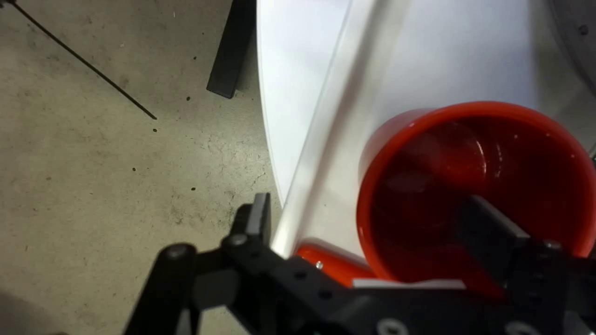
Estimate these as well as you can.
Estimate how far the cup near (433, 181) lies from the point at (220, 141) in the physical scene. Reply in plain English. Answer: The segment joining the point at (220, 141) and the cup near (433, 181) has a length of 0.863 metres.
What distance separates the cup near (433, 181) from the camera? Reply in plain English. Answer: The depth of the cup near (433, 181) is 0.207 metres.
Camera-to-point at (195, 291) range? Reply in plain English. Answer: Looking through the camera, the point at (195, 291) is about 0.107 metres away.
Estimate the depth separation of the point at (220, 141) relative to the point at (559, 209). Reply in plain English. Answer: Measured from the camera, the point at (220, 141) sits behind the point at (559, 209) by 0.851 metres.
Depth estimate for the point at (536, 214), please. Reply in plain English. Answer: Along the camera's viewing axis, the point at (536, 214) is 0.168 metres out.
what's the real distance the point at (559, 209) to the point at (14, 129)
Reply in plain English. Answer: As the crow flies, the point at (559, 209) to the point at (14, 129) is 1.370 metres.
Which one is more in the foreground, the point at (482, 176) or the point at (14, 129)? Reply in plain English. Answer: Of the two, the point at (482, 176) and the point at (14, 129), the one nearest the camera is the point at (482, 176).
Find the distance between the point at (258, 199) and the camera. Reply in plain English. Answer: From where the picture was taken, the point at (258, 199) is about 0.145 metres away.
